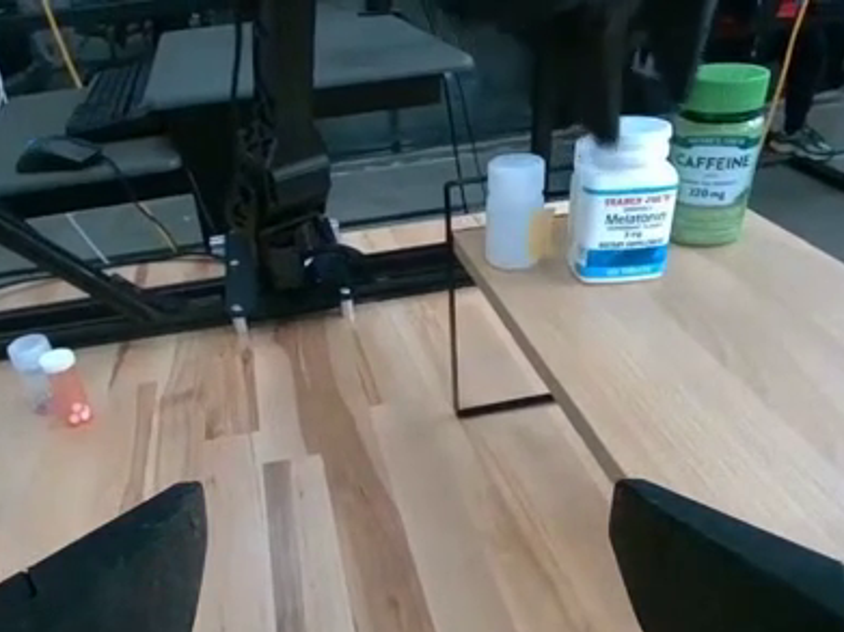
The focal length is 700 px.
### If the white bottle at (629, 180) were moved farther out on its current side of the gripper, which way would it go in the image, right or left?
Right.

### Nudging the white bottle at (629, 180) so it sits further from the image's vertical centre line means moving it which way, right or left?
Right.

